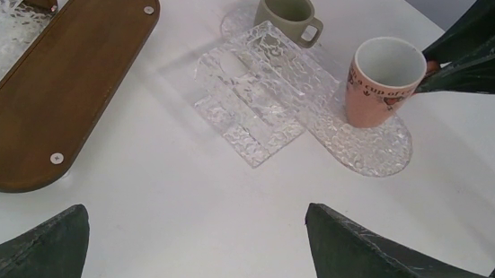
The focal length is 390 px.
Width across the mug at pixel [386, 72], please. Report lengths in centimetres. Reply in plain English. Answer: Edge to edge, the mug at pixel [386, 72] spans 6.4 centimeters.
Seen from the camera, which is farther off, the handle at pixel [315, 22] or the brown wooden tray at pixel [27, 130]? Reply in plain English. Answer: Comparing how far the handle at pixel [315, 22] and the brown wooden tray at pixel [27, 130] are from the camera, the farther is the handle.
How long is the mug at pixel [386, 72] in reality, in centimetres? Reply in plain English. Answer: A ruler laid along the mug at pixel [386, 72] would read about 10.1 centimeters.
What's the length of the vector from the brown wooden tray at pixel [27, 130] to the handle at pixel [315, 22], in centimetres? Reply in plain English. Answer: As the crow flies, the brown wooden tray at pixel [27, 130] to the handle at pixel [315, 22] is 34.5 centimeters.
What's the depth of the mug at pixel [386, 72] in this frame, in centimetres? Reply in plain English. Answer: The mug at pixel [386, 72] has a depth from the camera of 40.7 centimeters.
